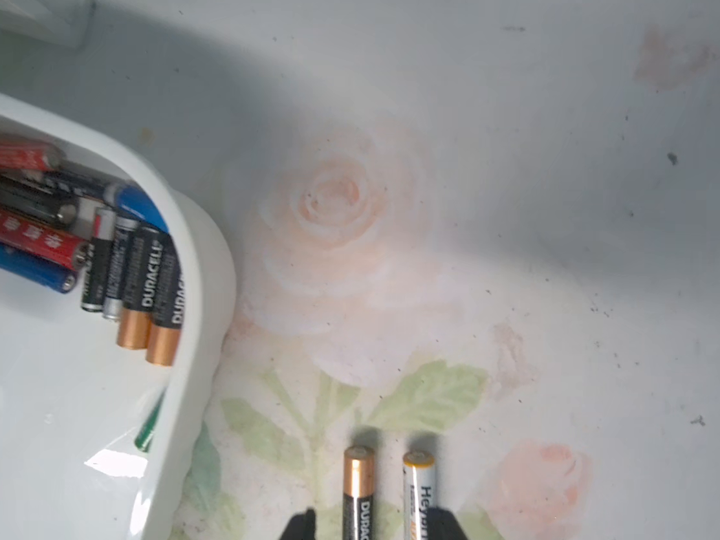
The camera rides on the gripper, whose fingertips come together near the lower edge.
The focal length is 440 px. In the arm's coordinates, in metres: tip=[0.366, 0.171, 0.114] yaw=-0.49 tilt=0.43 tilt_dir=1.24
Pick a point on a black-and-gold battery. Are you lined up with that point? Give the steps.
Black-and-gold battery: at (361, 456)
Where the gripper would land: (375, 389)
Offset right in the picture ≈ -0.006 m
Offset up in the picture ≈ -0.026 m
Picture right, in the arm's axes = (cos(yaw), sin(yaw)) = (cos(-0.49), sin(-0.49)) = (0.882, -0.471)
Picture up, in the arm's axes = (-sin(yaw), cos(yaw)) = (0.471, 0.882)
Move = offset right · picture right + offset up · picture up = -0.006 · (0.882, -0.471) + (-0.026) · (0.471, 0.882) = (-0.018, -0.020) m
New position = tip + move = (0.366, 0.171) + (-0.018, -0.020) = (0.348, 0.151) m
Distance to move = √((-0.018)² + (-0.020)²) = 0.027 m
Lined up (within 0.02 m)? 0.027 ≥ 0.02, so no
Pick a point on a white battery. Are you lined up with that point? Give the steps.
White battery: at (416, 462)
Where the gripper would land: (375, 389)
Offset right in the picture ≈ 0.018 m
Offset up in the picture ≈ -0.027 m
Picture right, in the arm's axes = (cos(yaw), sin(yaw)) = (cos(-0.49), sin(-0.49)) = (0.882, -0.471)
Picture up, in the arm's axes = (-sin(yaw), cos(yaw)) = (0.471, 0.882)
Move = offset right · picture right + offset up · picture up = 0.018 · (0.882, -0.471) + (-0.027) · (0.471, 0.882) = (0.003, -0.032) m
New position = tip + move = (0.366, 0.171) + (0.003, -0.032) = (0.369, 0.139) m
Distance to move = √(0.003² + (-0.032)²) = 0.032 m
Lined up (within 0.02 m)? 0.032 ≥ 0.02, so no
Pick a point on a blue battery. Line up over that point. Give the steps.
Blue battery: at (33, 268)
Where the gripper would land: (375, 389)
Offset right in the picture ≈ -0.150 m
Offset up in the picture ≈ 0.049 m
Picture right, in the arm's axes = (cos(yaw), sin(yaw)) = (cos(-0.49), sin(-0.49)) = (0.882, -0.471)
Picture up, in the arm's axes = (-sin(yaw), cos(yaw)) = (0.471, 0.882)
Move = offset right · picture right + offset up · picture up = -0.150 · (0.882, -0.471) + 0.049 · (0.471, 0.882) = (-0.109, 0.114) m
New position = tip + move = (0.366, 0.171) + (-0.109, 0.114) = (0.257, 0.285) m
Distance to move = √((-0.109)² + 0.114²) = 0.158 m
Lined up before moving (within 0.02 m)? 0.158 ≥ 0.02, so no
